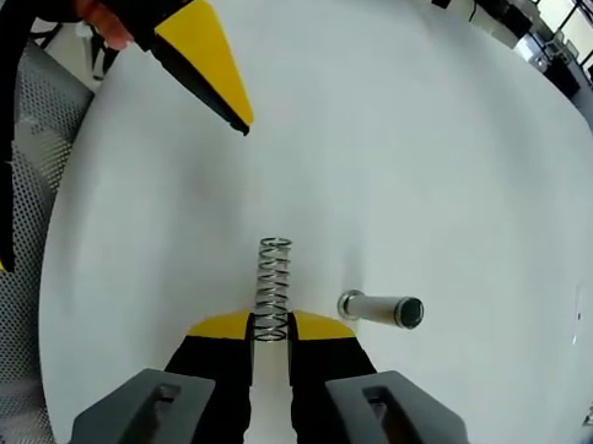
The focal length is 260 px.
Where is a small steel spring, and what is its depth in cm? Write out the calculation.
Pixel: (275, 271)
Endpoints: (256, 289), (287, 290)
Size in pixels = √((287 - 256)² + (290 - 289)²) = 31 px
Actual size ≈ 1.5 cm
Depth = focal length · actual size / size in pixels = 260 · 1.5 / 31 = 12.6 cm
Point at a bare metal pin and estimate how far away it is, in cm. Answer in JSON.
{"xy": [381, 308], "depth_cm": 8.5}
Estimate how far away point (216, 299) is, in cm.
12.4
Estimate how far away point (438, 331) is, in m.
0.12
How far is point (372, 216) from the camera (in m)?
0.14
